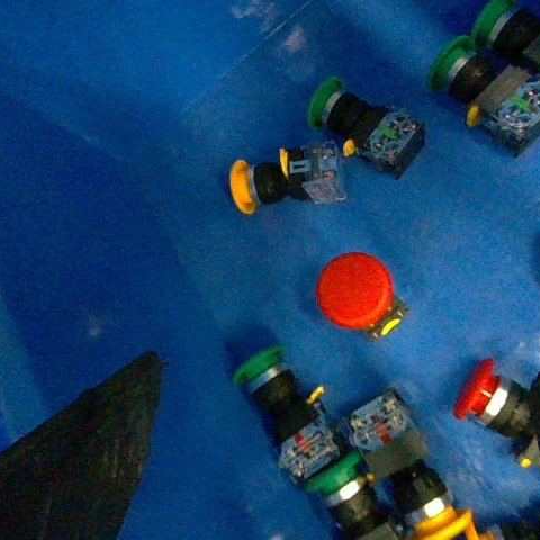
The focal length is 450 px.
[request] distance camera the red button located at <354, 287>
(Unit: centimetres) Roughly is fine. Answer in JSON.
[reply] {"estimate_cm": 21}
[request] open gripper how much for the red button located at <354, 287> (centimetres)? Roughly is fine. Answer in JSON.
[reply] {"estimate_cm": 4}
